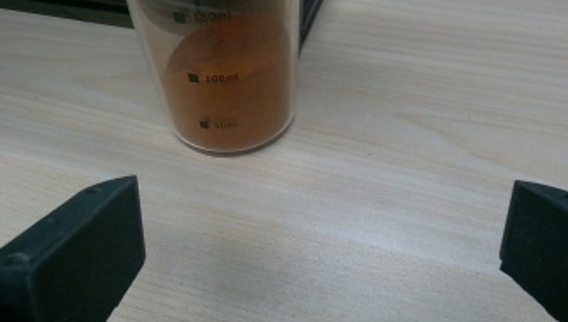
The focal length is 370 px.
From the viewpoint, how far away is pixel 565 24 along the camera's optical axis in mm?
301

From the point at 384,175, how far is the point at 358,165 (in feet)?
0.049

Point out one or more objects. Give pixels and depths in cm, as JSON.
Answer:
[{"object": "orange jar", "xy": [219, 53], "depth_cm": 16.7}]

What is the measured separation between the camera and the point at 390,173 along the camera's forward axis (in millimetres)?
202

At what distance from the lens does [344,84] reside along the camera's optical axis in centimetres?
25.1

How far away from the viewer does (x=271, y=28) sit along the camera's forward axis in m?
0.168

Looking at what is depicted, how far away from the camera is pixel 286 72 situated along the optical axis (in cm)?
19.3

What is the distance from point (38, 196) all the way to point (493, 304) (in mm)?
223

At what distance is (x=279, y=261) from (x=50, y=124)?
0.166 metres

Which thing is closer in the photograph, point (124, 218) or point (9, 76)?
point (124, 218)

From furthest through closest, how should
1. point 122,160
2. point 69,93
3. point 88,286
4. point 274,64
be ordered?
1. point 69,93
2. point 122,160
3. point 274,64
4. point 88,286

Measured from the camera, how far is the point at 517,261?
0.296 ft

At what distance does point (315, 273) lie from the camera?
16.5 centimetres

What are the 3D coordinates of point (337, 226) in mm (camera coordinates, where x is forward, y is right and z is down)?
(180, 26, 32)

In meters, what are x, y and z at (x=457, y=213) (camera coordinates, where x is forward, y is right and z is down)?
(0.185, 0.087, 0.026)

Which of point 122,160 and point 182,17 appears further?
point 122,160

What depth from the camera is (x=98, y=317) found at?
7.2 centimetres

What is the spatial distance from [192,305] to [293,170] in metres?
0.085
